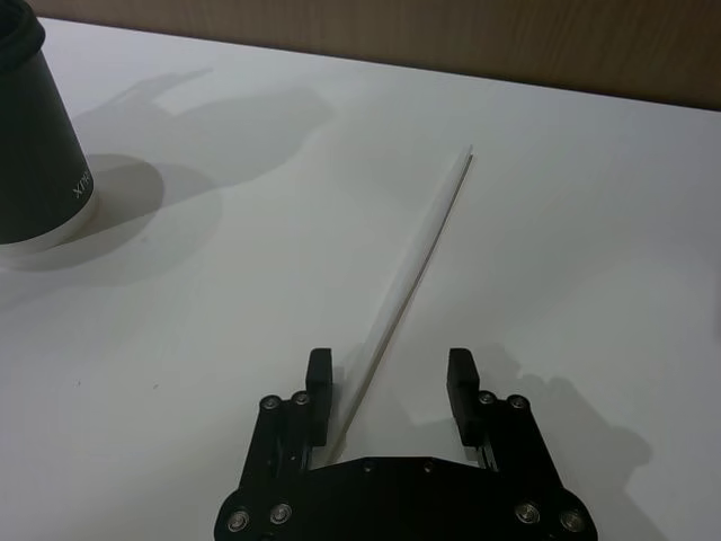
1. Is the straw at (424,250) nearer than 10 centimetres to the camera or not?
Nope.
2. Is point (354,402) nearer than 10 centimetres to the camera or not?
Nope.
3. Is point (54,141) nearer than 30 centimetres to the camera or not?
Yep.
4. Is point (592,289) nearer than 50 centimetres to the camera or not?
Yep.
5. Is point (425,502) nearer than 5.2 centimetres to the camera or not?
Nope.
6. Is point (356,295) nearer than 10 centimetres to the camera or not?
Nope.
